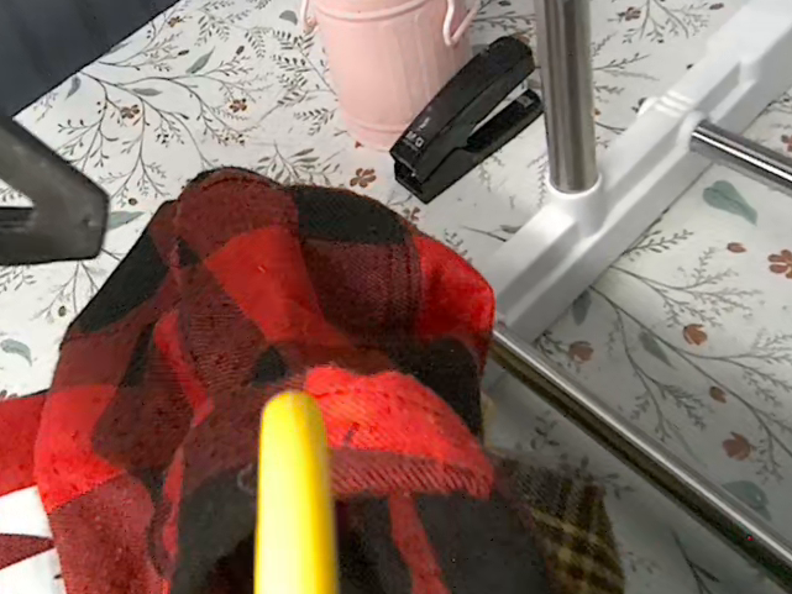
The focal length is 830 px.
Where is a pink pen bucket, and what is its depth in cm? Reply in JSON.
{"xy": [393, 31], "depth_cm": 46.4}
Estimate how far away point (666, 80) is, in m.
0.51
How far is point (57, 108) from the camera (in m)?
0.67
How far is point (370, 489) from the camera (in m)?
0.14
